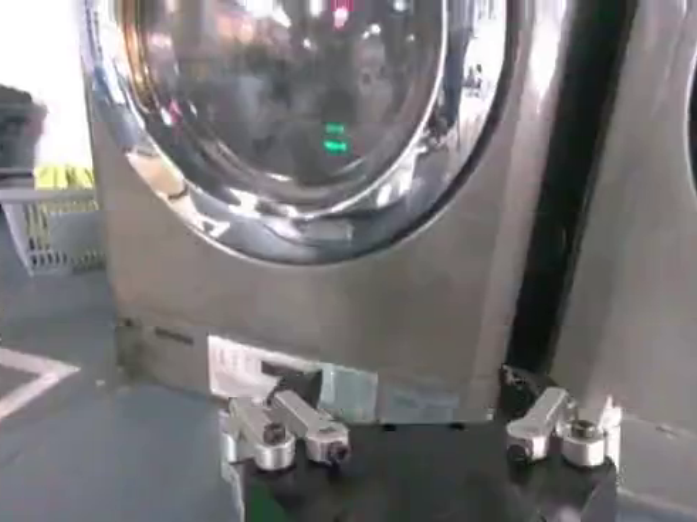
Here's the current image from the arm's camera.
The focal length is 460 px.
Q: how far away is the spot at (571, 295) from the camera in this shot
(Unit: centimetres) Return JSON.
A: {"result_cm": 58.9}
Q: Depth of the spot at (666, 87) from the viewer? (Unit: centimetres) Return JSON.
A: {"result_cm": 48.5}
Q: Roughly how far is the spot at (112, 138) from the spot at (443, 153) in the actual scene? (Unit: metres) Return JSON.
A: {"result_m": 0.502}
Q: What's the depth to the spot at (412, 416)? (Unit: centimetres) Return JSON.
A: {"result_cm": 70.4}
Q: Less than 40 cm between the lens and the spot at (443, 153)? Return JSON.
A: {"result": false}
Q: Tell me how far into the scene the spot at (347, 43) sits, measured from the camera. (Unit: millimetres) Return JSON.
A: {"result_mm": 597}
